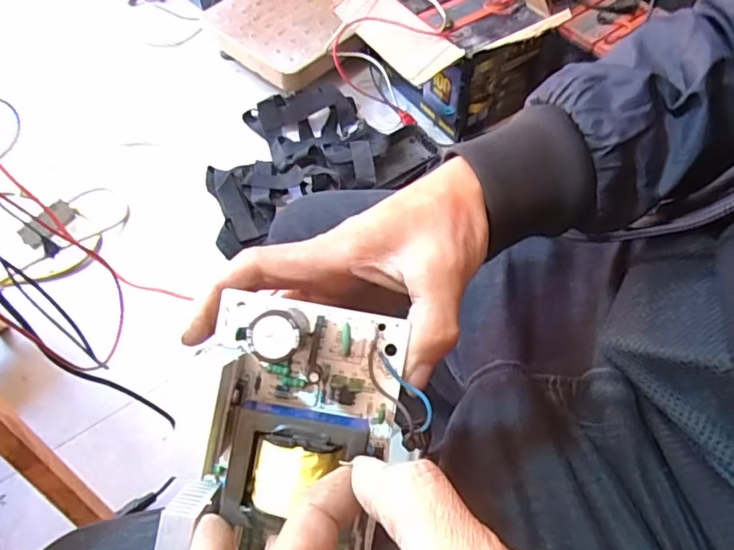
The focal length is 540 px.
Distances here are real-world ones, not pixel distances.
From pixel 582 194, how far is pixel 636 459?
154 mm

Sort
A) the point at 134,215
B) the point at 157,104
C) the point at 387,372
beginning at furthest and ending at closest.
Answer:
the point at 157,104 → the point at 134,215 → the point at 387,372

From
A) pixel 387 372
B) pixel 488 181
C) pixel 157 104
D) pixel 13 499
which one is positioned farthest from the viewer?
pixel 157 104

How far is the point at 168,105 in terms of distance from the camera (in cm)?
111.3

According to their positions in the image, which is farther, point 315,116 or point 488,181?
point 315,116

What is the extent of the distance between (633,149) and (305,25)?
38.55 inches

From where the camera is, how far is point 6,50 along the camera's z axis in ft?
4.601

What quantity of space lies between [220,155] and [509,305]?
0.797 m

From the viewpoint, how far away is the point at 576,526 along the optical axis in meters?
0.293

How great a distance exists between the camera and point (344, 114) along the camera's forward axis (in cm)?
109.6

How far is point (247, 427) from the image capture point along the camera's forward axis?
0.221 metres

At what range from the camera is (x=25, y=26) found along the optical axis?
1409 millimetres

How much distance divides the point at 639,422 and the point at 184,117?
103.5 cm

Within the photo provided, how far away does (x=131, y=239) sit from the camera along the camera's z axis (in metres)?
0.959

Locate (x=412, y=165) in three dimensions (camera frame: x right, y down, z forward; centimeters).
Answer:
(8.8, -21.0, 103.7)

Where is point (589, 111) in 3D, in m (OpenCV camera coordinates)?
(0.125, -0.092, 0.302)

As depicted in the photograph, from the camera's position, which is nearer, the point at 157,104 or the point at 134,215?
the point at 134,215

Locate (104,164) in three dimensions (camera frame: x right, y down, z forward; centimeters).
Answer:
(-50.6, -21.3, 103.8)

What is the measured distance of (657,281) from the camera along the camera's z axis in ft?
1.071

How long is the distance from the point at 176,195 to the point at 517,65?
0.682m

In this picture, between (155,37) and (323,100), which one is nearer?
(323,100)

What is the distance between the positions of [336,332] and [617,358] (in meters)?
0.180

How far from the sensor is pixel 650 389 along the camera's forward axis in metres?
0.303
